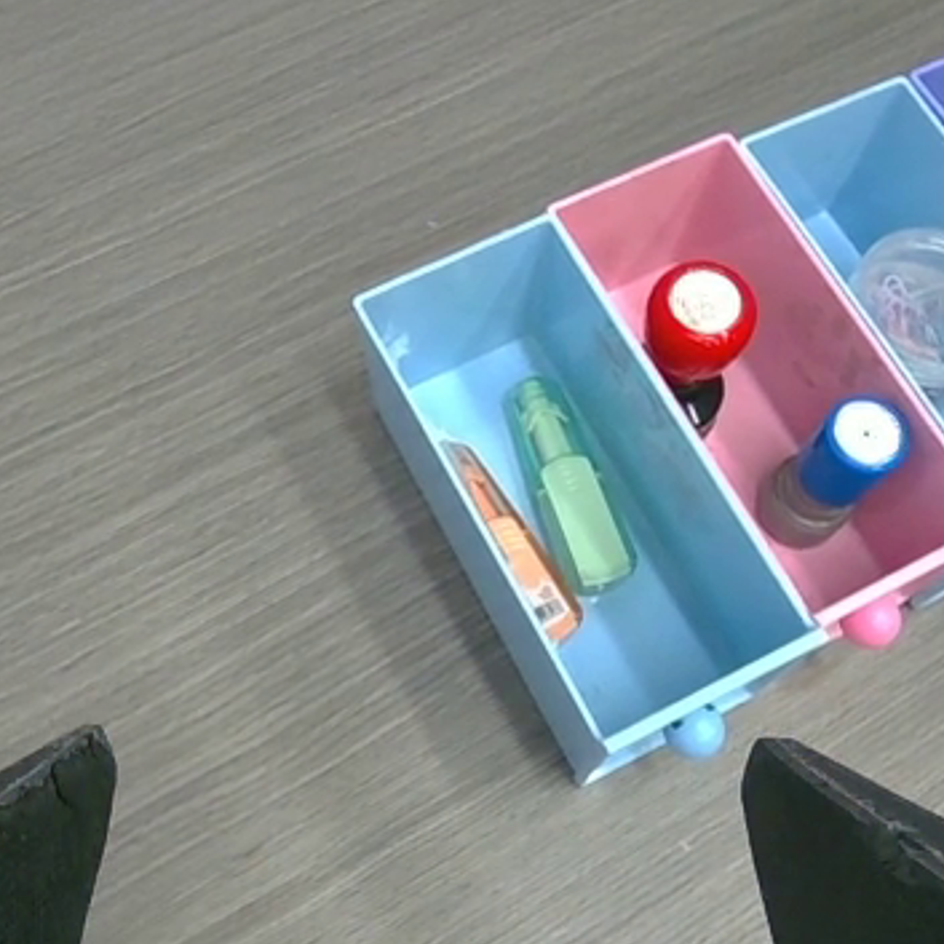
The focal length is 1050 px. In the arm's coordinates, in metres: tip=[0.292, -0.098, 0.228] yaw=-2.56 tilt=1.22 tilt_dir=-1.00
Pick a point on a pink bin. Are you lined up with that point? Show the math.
Pink bin: pixel (693, 204)
Spot straight below the gripper: (426, 893)
Error right in the image ≈ 0.098 m
Error up in the image ≈ 0.243 m
Image right, in the arm's axes = (cos(yaw), sin(yaw)) = (cos(-2.56), sin(-2.56)) = (-0.836, -0.549)
Image up, in the arm's axes = (-sin(yaw), cos(yaw)) = (0.549, -0.836)
Move = error right · image right + error up · image up = 0.098 · (-0.836, -0.549) + 0.243 · (0.549, -0.836) = (0.051, -0.257) m
Goal = tip + move = (0.292, -0.098) + (0.051, -0.257) = (0.343, -0.355) m
Length of the move = √(0.051² + (-0.257)²) = 0.262 m
Lined up (within 0.02 m)? 0.262 ≥ 0.02, so no
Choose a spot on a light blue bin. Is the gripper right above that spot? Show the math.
Light blue bin: pixel (677, 645)
Spot straight below the gripper: (426, 893)
Error right in the image ≈ 0.090 m
Error up in the image ≈ 0.086 m
Image right, in the arm's axes = (cos(yaw), sin(yaw)) = (cos(-2.56), sin(-2.56)) = (-0.836, -0.549)
Image up, in the arm's axes = (-sin(yaw), cos(yaw)) = (0.549, -0.836)
Move = error right · image right + error up · image up = 0.090 · (-0.836, -0.549) + 0.086 · (0.549, -0.836) = (-0.028, -0.121) m
Goal = tip + move = (0.292, -0.098) + (-0.028, -0.121) = (0.264, -0.219) m
Length of the move = √((-0.028)² + (-0.121)²) = 0.124 m
Lined up (within 0.02 m)? 0.124 ≥ 0.02, so no
